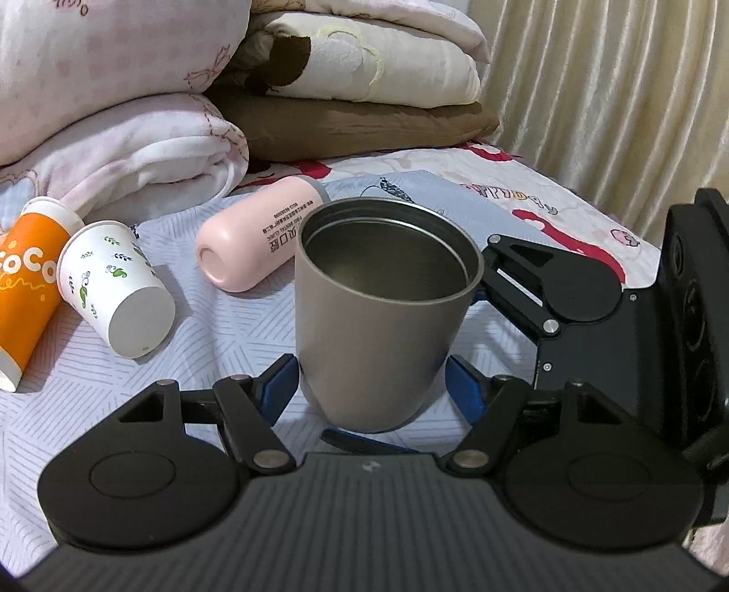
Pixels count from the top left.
How far apart, point to point, are the upright cup seen at [378, 318] and point [569, 163]?
109.9 centimeters

Is the upright cup seen at [378, 318] nearer to the camera than point [569, 163], or the other way round?
the upright cup seen at [378, 318]

Estimate depth: point [555, 127].
93.3 centimeters

point [609, 174] or point [267, 210] nearer to camera
point [267, 210]

